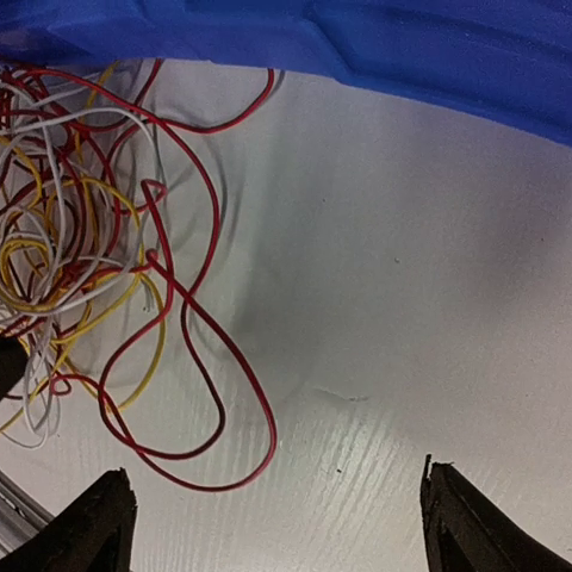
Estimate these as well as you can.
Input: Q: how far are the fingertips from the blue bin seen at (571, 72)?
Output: 11.2 centimeters
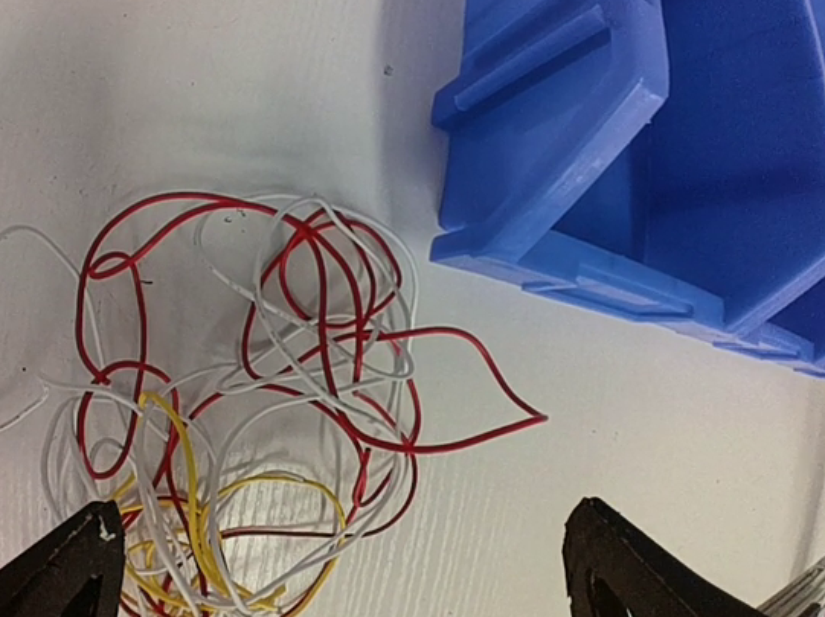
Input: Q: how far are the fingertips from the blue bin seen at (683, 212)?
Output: 23.0 centimeters
